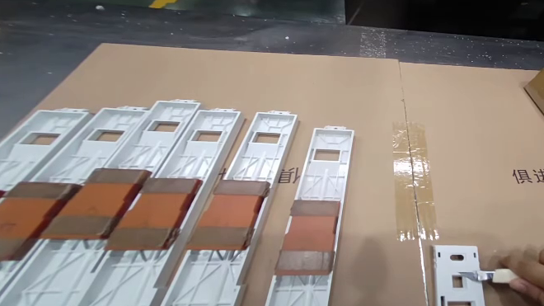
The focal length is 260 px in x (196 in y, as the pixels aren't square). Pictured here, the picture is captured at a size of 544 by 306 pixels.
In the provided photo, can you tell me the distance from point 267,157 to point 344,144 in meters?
0.091

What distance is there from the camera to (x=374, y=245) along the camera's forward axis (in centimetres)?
26.2

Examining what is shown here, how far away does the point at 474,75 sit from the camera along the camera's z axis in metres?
0.340

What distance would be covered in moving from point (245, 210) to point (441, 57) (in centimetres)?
42.9

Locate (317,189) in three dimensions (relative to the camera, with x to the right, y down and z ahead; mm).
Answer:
(47, 54, 305)

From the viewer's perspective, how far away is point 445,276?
219 millimetres

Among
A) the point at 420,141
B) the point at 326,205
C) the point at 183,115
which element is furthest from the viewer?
the point at 183,115

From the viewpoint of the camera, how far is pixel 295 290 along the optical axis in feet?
0.859

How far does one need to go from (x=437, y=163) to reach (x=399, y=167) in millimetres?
50

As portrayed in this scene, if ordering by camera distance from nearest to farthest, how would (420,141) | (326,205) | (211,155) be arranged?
(326,205), (420,141), (211,155)

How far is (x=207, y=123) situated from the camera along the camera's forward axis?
15.51 inches

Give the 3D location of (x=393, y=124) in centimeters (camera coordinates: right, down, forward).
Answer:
(15.1, -4.9, 32.4)

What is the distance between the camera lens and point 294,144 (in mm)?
353

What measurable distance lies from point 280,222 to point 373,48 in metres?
0.390

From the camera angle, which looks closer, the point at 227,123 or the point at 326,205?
the point at 326,205

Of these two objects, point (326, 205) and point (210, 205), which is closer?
point (326, 205)

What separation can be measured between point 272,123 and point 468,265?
0.307 metres

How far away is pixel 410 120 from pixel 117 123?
14.08 inches

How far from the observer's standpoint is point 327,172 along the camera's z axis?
1.023 feet

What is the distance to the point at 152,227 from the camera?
0.310 meters

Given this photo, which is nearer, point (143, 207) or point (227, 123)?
point (143, 207)

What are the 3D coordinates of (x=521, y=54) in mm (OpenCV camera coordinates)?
(448, -253, 346)

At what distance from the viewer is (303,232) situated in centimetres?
26.3
